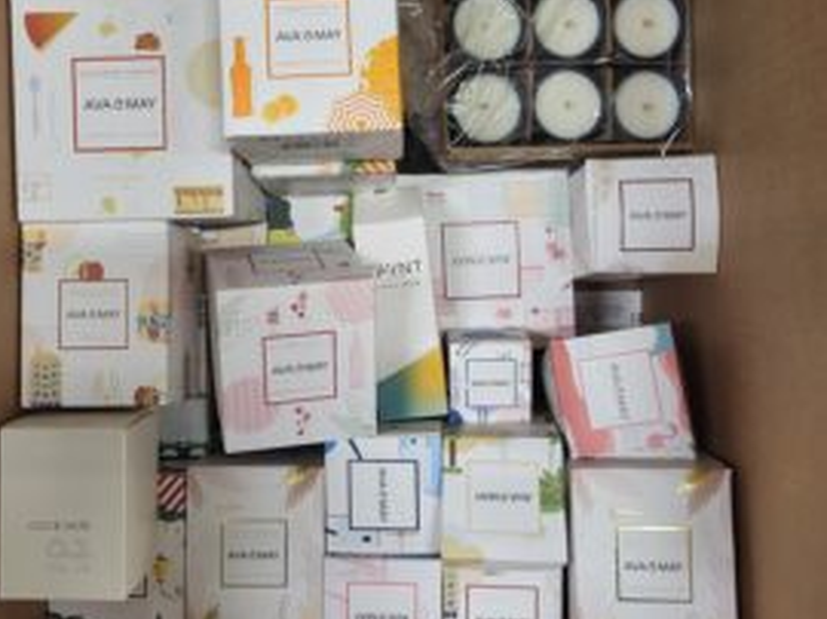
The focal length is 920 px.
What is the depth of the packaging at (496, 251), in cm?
51.3
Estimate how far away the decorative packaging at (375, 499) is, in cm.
56.2
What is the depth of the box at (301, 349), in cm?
66.2
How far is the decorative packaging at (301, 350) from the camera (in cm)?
66.2
